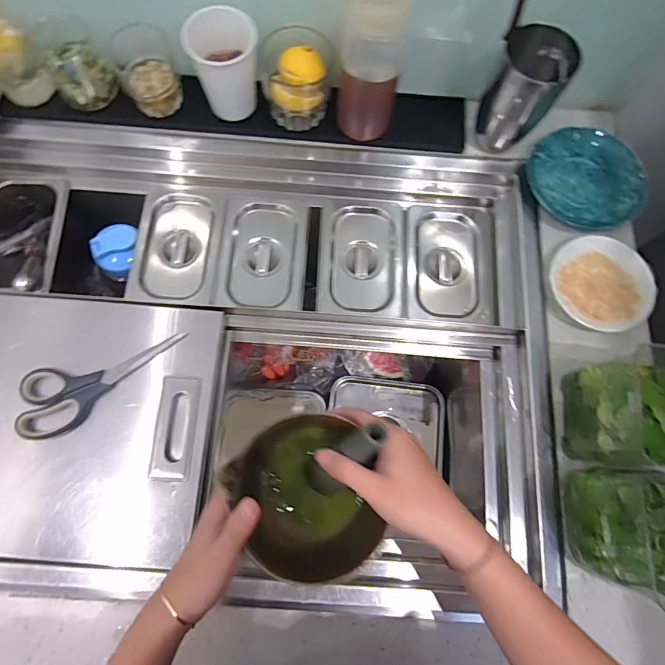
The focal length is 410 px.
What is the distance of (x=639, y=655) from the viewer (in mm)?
398

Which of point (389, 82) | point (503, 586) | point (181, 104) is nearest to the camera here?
point (503, 586)

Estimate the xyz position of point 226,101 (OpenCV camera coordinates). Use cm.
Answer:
(-13.0, -28.2, 51.1)

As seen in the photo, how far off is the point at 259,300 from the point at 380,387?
25.7 cm

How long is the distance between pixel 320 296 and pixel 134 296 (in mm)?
226

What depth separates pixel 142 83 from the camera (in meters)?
0.489

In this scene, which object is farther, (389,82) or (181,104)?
(181,104)

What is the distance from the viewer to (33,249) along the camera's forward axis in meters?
0.514

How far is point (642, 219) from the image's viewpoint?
2.073 feet

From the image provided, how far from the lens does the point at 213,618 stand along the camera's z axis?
1.266 ft

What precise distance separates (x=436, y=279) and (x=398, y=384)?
0.195 meters

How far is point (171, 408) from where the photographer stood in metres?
0.438

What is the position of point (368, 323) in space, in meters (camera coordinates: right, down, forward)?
(0.044, -0.010, 0.514)

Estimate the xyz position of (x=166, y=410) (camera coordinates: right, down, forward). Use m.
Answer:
(-0.177, 0.084, 0.436)

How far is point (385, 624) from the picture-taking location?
1.297ft

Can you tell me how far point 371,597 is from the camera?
1.305 feet

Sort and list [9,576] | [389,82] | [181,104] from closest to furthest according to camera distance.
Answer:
[9,576] → [389,82] → [181,104]

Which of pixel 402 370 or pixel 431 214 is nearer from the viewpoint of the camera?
pixel 431 214

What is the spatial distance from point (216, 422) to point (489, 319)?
13.66 inches

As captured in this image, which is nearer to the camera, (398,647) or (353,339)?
(398,647)

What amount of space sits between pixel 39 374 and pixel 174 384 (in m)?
0.142

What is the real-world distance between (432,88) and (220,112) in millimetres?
272

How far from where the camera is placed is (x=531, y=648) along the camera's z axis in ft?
0.871
